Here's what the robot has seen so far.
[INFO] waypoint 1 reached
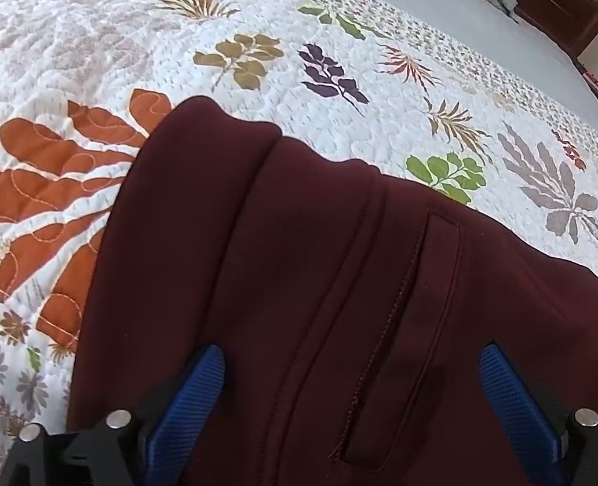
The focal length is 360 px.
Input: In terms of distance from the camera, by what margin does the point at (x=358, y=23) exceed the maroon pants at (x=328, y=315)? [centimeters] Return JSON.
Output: {"value_cm": 29.8}
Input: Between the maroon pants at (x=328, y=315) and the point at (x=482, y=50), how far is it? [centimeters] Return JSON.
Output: {"value_cm": 68.2}
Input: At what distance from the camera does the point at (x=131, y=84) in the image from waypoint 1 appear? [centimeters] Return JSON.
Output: {"value_cm": 18.4}
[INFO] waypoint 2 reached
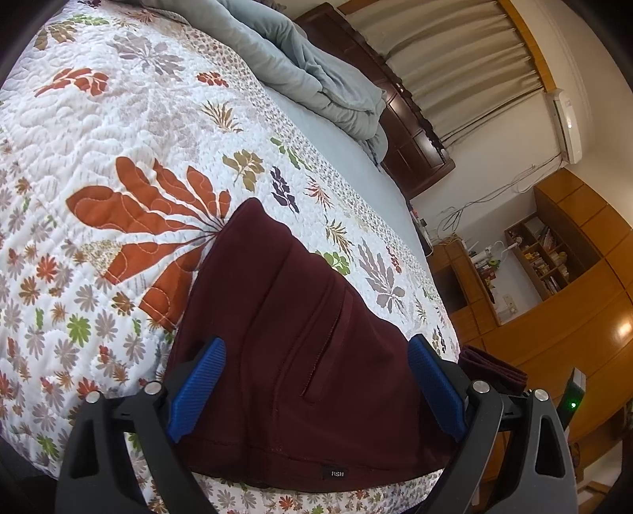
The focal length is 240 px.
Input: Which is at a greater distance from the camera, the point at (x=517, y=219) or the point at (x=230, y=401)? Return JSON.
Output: {"value": "point at (x=517, y=219)"}
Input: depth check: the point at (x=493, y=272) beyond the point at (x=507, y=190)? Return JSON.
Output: {"value": true}
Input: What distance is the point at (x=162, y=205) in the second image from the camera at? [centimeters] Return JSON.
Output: {"value_cm": 14.7}
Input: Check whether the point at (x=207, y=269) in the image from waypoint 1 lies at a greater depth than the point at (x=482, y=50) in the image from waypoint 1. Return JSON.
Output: {"value": false}
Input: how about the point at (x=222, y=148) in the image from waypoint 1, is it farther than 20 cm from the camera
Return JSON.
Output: {"value": false}
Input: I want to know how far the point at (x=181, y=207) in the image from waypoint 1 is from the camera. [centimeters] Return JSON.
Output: {"value_cm": 10.7}
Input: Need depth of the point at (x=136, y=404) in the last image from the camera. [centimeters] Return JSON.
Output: {"value_cm": 5.2}
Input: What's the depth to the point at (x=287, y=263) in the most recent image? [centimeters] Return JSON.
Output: {"value_cm": 15.9}
